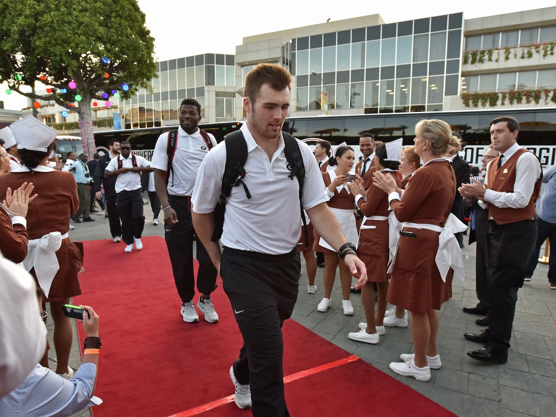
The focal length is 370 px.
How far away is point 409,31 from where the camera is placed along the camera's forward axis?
93.9 ft

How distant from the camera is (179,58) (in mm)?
42097

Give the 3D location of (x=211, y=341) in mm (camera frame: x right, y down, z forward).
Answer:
(-677, 1352, 3784)

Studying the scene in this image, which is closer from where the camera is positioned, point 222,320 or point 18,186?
point 18,186

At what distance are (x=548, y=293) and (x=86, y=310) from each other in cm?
588

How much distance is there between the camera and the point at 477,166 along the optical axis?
14.2m

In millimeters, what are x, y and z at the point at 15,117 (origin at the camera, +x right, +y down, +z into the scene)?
(-20570, -7100, 28854)

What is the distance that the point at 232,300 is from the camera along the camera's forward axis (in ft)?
7.31

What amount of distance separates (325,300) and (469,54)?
2942 centimetres

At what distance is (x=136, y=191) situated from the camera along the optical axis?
293 inches

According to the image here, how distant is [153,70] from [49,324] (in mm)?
23435

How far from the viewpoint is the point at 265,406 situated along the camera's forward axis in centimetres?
202

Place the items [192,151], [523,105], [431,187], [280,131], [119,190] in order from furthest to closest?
[523,105] > [119,190] > [192,151] > [431,187] > [280,131]

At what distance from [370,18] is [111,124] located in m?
33.6

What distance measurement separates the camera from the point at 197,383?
3087 mm

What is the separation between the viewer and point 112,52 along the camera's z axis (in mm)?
21067

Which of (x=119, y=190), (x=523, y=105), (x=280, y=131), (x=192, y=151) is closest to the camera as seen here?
(x=280, y=131)

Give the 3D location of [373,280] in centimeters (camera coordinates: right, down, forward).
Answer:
(95, 72, 375)

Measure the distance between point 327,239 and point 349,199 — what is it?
86.0 inches

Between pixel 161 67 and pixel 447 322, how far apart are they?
150ft

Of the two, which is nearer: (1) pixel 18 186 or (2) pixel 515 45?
(1) pixel 18 186

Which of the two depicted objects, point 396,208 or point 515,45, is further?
point 515,45

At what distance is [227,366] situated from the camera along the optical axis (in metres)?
3.33
